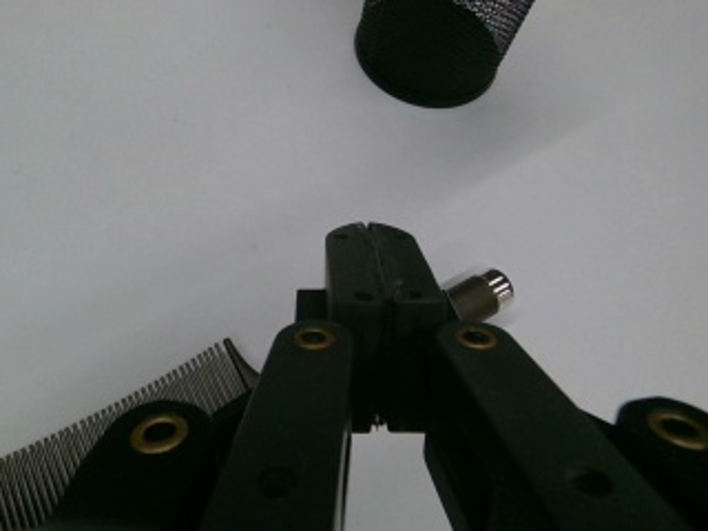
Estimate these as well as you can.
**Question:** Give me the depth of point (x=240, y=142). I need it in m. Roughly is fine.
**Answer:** Maybe 0.24 m.

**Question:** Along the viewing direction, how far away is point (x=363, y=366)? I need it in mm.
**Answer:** The camera is 80 mm from point (x=363, y=366).

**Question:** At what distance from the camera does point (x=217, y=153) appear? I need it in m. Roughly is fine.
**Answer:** 0.23 m, roughly.

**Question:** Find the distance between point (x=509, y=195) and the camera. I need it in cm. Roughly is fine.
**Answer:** It's roughly 25 cm from the lens.

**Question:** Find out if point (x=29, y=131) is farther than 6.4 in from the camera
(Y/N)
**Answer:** Y

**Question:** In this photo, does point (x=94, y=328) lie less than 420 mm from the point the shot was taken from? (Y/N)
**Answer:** Y

